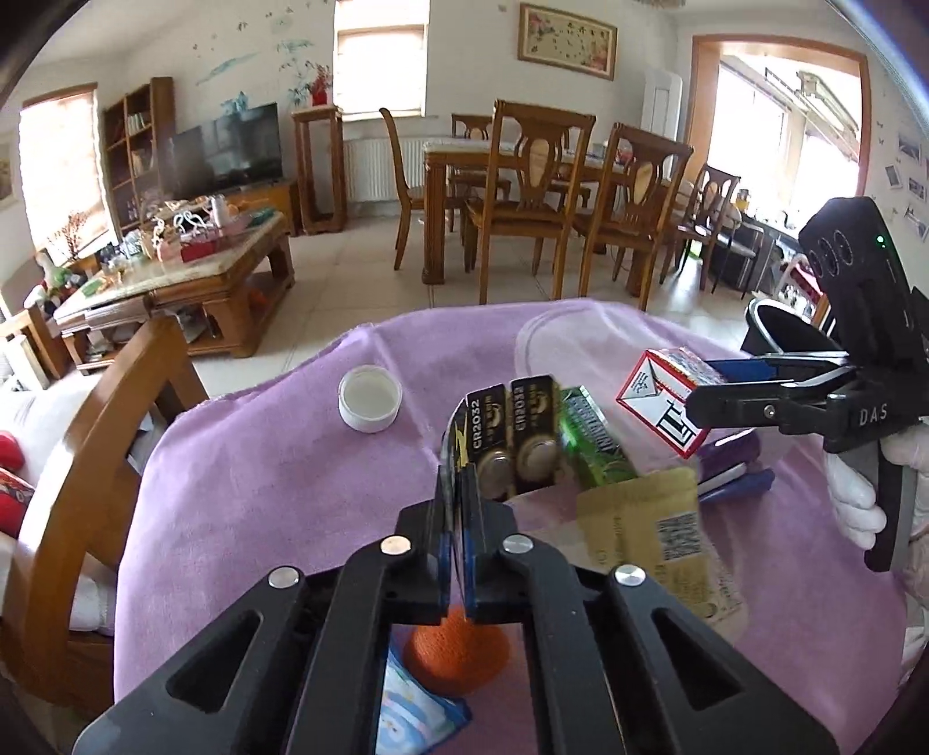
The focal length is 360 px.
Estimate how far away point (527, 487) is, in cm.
16.4
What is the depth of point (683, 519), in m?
0.112
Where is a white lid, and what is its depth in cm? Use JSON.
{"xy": [370, 399], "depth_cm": 20.1}
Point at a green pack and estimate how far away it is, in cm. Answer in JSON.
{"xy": [598, 448], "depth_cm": 17.4}
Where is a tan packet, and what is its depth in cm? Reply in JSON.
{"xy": [651, 529], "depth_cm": 11.5}
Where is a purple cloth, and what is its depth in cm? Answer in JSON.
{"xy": [262, 494], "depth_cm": 16.2}
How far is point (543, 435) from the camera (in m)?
0.158
